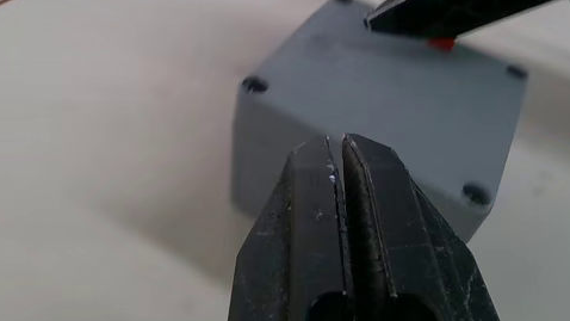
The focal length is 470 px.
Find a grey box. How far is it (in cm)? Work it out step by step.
Position in the image: (340, 78)
Opposite edges: (238, 97), (515, 131)
Span in the image = √((515 - 238)² + (131 - 97)²) = 279 px
Real span ≈ 8.3 cm
Distance = focal length × real span / span in the image = 470 × 8.3 / 279 = 14.0 cm
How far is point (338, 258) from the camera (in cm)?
6.1
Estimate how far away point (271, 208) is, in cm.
7.3
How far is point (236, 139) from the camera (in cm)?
14.6
